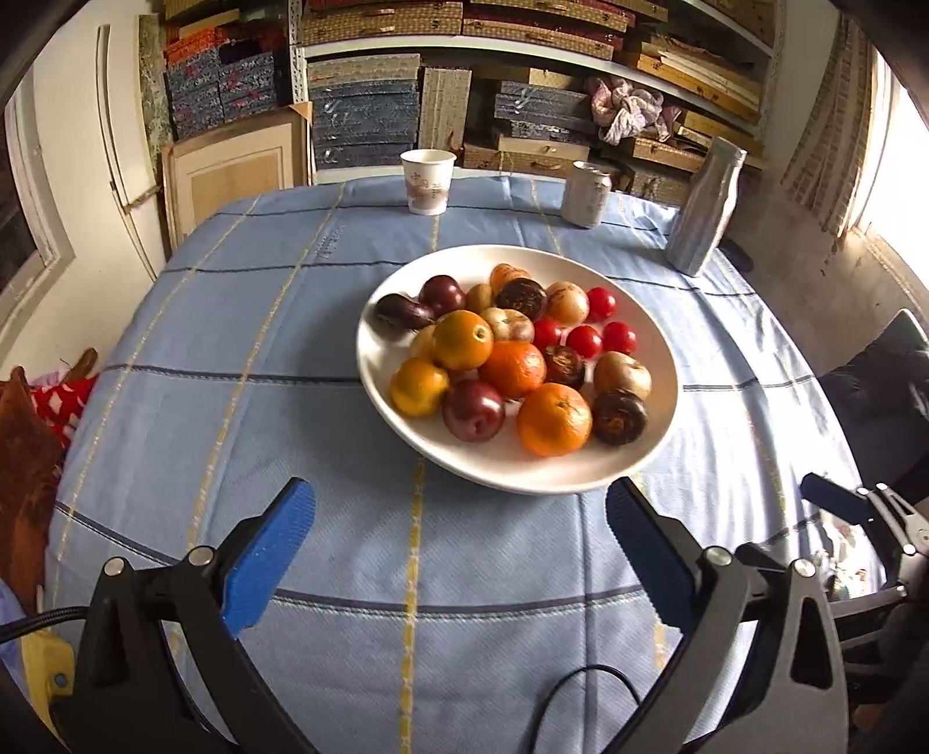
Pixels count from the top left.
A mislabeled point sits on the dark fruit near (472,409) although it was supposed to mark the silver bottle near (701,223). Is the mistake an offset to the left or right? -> Left.
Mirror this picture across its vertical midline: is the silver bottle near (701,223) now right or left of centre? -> Left.
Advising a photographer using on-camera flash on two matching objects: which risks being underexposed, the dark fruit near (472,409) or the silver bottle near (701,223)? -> The silver bottle.
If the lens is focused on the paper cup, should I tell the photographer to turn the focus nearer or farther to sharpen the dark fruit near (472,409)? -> Nearer.
